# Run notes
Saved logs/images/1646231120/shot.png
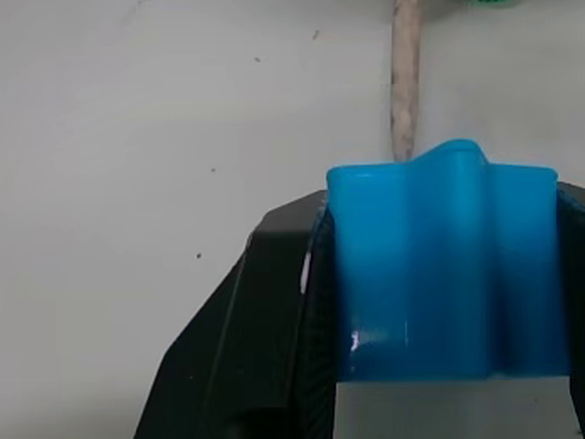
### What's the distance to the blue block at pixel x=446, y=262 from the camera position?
8.2 cm.

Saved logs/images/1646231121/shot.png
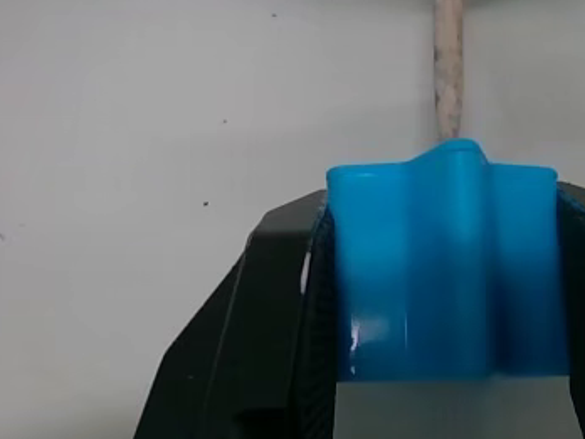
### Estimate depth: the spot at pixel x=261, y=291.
7.1 cm.

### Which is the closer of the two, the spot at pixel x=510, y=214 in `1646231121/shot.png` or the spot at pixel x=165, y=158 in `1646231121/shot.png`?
The spot at pixel x=510, y=214 in `1646231121/shot.png`.

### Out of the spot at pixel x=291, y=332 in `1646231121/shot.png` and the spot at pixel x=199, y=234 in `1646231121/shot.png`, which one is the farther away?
The spot at pixel x=199, y=234 in `1646231121/shot.png`.

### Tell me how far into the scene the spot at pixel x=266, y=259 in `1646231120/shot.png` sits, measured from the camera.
7.4 cm.

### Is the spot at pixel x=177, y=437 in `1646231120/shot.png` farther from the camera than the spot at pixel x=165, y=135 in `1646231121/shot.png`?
No.

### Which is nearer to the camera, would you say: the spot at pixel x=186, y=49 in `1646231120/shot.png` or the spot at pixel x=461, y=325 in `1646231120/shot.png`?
The spot at pixel x=461, y=325 in `1646231120/shot.png`.

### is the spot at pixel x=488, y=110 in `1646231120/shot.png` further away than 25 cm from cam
No.

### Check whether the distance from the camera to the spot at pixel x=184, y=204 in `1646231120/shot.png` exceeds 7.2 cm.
Yes.

